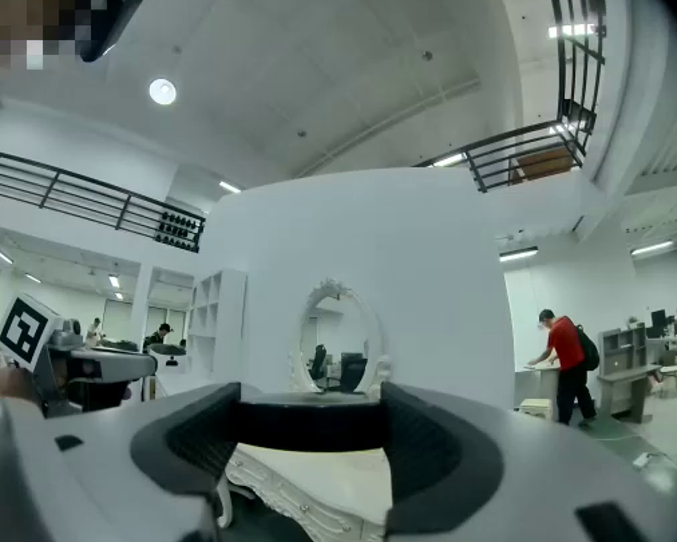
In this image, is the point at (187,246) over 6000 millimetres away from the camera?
nope
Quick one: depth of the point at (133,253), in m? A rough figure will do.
approx. 2.39 metres
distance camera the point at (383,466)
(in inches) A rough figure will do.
approx. 22 inches
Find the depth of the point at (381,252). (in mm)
approx. 1076 millimetres
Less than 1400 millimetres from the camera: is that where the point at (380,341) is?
yep
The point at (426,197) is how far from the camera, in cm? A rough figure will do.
approx. 102 centimetres
